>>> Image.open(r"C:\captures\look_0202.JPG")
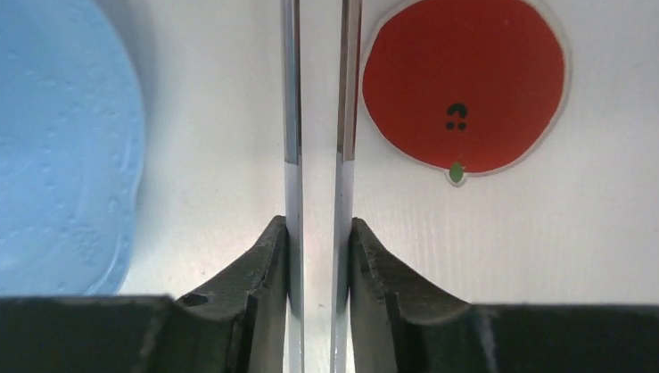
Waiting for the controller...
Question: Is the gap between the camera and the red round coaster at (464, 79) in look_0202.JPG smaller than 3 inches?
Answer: no

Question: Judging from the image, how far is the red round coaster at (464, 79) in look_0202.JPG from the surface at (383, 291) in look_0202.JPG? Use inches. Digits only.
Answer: 4.7

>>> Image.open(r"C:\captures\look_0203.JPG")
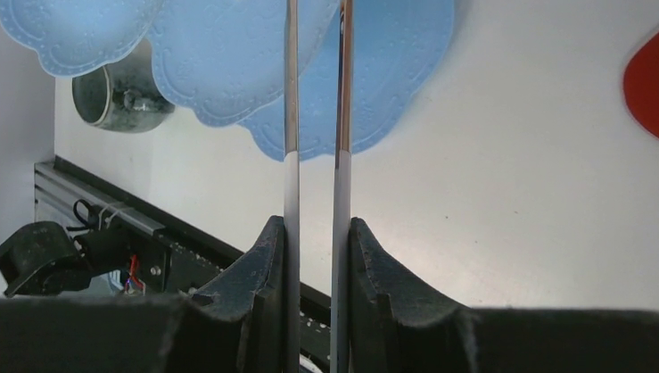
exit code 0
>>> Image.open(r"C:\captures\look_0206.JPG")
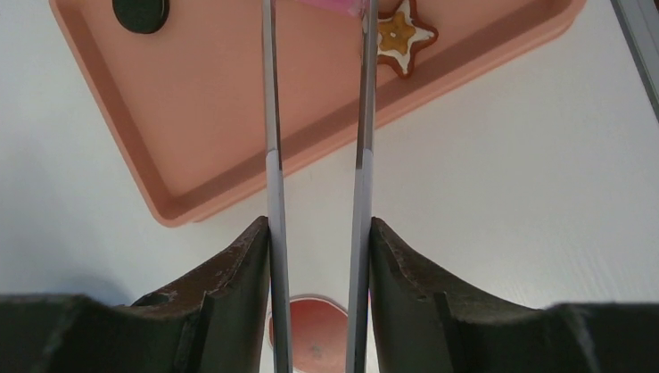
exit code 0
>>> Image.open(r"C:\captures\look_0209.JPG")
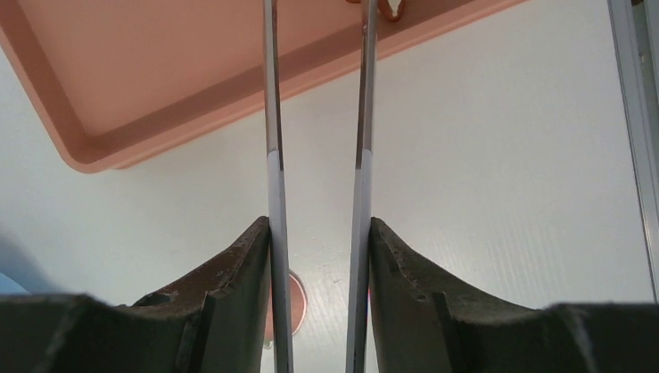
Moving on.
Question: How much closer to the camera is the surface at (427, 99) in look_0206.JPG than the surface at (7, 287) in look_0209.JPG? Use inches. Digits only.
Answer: 1.9

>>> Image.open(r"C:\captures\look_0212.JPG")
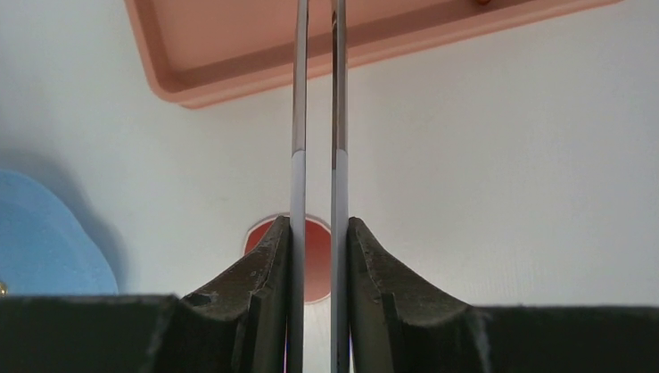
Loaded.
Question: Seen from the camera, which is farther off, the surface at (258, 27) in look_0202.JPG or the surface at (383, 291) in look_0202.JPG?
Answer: surface at (258, 27) in look_0202.JPG

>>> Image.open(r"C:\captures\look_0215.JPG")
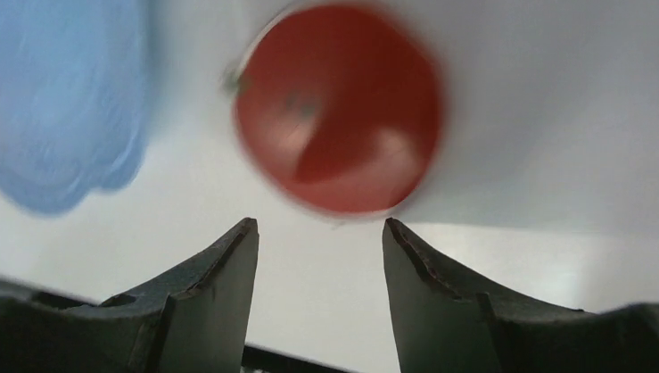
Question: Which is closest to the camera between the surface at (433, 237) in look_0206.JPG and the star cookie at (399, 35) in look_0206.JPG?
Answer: star cookie at (399, 35) in look_0206.JPG

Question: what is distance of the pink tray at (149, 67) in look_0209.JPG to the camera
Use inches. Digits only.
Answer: 10.1

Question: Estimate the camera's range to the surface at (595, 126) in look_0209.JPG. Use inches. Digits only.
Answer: 10.2

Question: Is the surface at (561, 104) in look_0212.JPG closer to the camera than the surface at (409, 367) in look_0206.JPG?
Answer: no

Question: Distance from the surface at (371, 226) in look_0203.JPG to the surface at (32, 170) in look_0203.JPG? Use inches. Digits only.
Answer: 27.7

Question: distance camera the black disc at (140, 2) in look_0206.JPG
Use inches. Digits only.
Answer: 11.8

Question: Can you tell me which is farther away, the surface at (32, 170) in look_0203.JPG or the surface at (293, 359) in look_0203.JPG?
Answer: surface at (32, 170) in look_0203.JPG

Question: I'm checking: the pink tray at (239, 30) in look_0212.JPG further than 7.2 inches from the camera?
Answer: yes

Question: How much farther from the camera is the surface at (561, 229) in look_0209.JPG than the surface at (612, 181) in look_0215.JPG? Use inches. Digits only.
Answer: 6.5

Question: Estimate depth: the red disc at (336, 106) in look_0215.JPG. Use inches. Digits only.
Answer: 5.0

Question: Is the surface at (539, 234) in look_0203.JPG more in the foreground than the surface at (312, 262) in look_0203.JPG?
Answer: yes

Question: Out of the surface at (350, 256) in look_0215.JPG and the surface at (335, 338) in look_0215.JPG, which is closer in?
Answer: surface at (350, 256) in look_0215.JPG

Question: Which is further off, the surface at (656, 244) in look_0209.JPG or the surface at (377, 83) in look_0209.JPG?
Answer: surface at (656, 244) in look_0209.JPG

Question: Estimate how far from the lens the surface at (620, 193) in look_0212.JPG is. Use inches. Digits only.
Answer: 11.6

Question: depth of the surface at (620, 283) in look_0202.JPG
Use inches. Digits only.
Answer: 7.6

